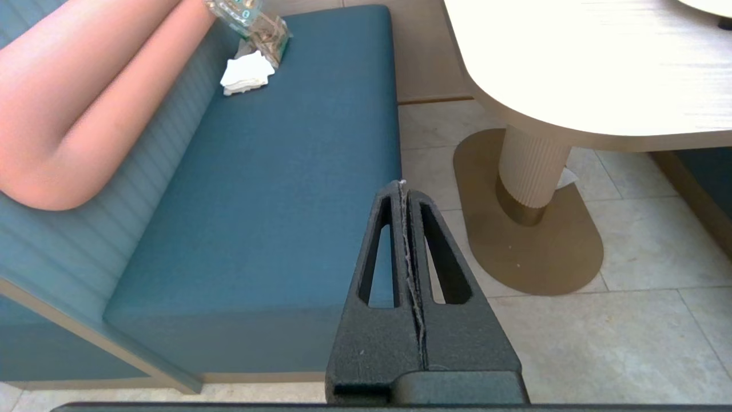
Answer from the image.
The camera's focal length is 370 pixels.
Query: Would you say the surface at 532,76 lies more than 18 cm from where the camera is? Return JSON.
Result: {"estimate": true}
Query: Which is the far one, the surface at 258,135 or the surface at 412,43? Return JSON.
Result: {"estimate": "surface at 412,43"}
Query: closer one? the surface at 544,294 / the surface at 335,259
Return JSON.
Result: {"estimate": "surface at 335,259"}
